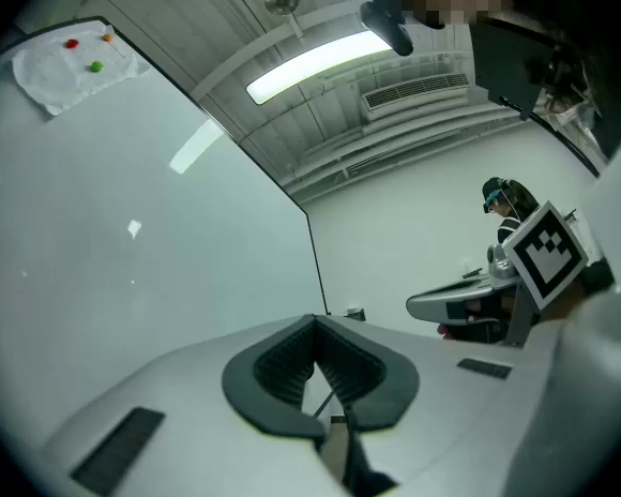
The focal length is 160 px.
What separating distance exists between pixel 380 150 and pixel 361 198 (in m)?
0.59

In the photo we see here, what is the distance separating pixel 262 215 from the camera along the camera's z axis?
1.665 ft

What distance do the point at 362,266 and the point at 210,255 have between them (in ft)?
4.89

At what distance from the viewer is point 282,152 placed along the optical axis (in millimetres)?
1741

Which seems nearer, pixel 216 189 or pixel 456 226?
pixel 216 189

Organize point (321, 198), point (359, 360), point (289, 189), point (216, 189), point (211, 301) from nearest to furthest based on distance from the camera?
1. point (359, 360)
2. point (211, 301)
3. point (216, 189)
4. point (289, 189)
5. point (321, 198)

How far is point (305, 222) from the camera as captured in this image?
2.907 ft

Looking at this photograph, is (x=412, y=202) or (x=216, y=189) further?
(x=412, y=202)

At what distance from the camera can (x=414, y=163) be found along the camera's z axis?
1.65m

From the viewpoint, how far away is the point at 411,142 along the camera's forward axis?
1521mm

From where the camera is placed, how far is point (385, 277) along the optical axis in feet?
4.77

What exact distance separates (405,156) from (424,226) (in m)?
0.93

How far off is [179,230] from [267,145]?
180.1 centimetres

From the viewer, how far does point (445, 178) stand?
143.3 cm

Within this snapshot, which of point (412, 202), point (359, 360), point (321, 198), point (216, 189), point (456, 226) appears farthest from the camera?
point (321, 198)

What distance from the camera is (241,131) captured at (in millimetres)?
1381

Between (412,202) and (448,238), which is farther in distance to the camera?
(412,202)

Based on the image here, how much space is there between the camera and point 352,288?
155.3 centimetres

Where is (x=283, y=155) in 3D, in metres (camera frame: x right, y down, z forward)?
(-0.338, -1.131, 1.787)

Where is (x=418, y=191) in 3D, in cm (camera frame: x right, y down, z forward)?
(121.1, -63.6, 154.9)

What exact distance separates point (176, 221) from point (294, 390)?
0.994 feet

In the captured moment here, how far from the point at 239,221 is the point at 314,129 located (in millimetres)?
1702

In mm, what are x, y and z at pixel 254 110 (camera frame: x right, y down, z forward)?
(-553, -1327, 1219)
